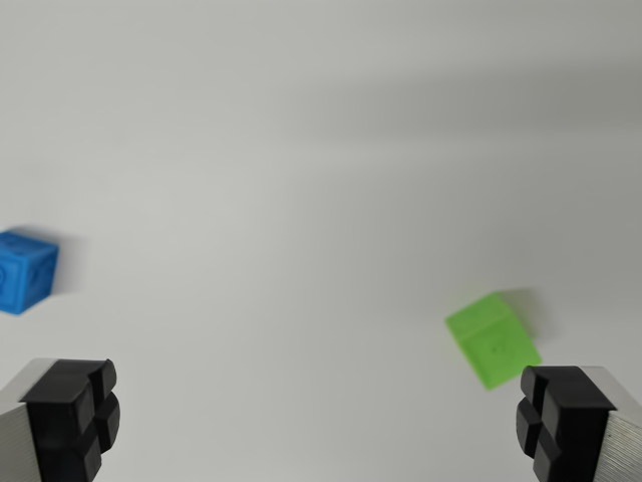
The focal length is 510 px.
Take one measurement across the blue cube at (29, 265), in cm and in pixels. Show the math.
Actual size ≈ 6.7 cm
Edge pixels: (29, 237), (29, 307)
Apparent size = 307 − 237 = 70 px
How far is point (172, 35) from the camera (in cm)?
44.2
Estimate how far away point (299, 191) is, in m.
0.465
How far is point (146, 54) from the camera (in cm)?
44.6
